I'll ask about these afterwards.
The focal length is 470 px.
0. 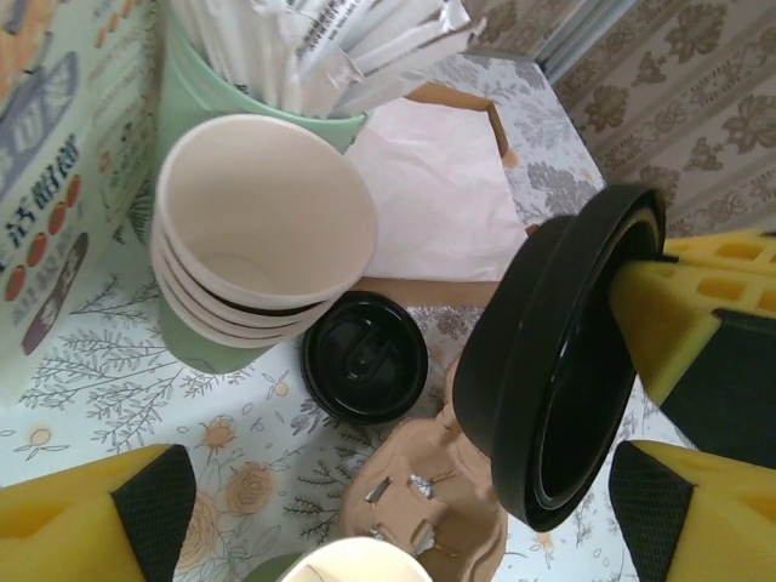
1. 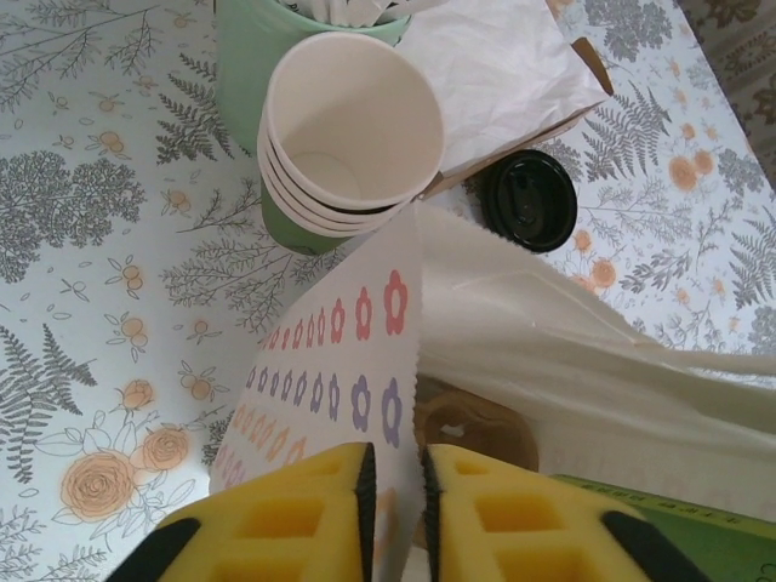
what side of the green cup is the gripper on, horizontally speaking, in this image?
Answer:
right
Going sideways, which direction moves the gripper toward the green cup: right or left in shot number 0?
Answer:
left
